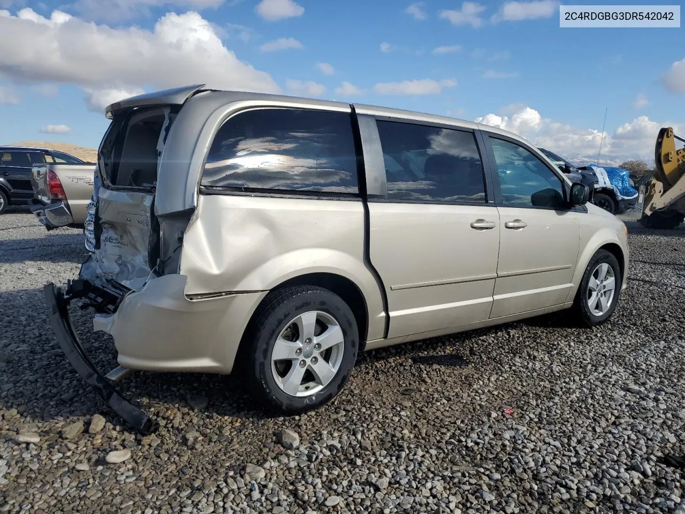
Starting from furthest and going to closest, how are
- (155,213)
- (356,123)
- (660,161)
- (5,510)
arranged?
1. (660,161)
2. (356,123)
3. (155,213)
4. (5,510)

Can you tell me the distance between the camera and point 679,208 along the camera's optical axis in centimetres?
1254

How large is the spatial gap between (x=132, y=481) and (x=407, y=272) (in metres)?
1.96

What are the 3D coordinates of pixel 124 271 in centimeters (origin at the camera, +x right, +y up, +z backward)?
(-141, -10, -344)

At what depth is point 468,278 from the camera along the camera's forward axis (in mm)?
3838

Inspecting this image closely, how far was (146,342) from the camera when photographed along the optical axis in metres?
2.78

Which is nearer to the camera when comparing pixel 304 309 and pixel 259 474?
pixel 259 474

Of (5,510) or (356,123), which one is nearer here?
(5,510)

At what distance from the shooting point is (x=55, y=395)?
10.9ft

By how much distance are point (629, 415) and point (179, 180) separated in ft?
9.84

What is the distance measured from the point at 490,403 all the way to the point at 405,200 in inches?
55.9

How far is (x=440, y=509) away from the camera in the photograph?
2357mm

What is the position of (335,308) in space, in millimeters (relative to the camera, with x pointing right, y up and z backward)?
(-43, -309, -3174)

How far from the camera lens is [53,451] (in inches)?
107

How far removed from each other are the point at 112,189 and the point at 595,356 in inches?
153

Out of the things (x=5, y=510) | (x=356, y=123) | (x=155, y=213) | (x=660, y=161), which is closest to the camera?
(x=5, y=510)

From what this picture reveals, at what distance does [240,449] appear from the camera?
2807 millimetres

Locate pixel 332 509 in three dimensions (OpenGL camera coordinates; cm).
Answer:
(-4, -112, -236)

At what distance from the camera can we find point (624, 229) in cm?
528

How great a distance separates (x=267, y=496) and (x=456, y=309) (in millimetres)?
1980

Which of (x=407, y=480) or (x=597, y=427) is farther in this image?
(x=597, y=427)

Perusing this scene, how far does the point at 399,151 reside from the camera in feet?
11.7

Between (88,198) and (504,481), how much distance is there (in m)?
7.08
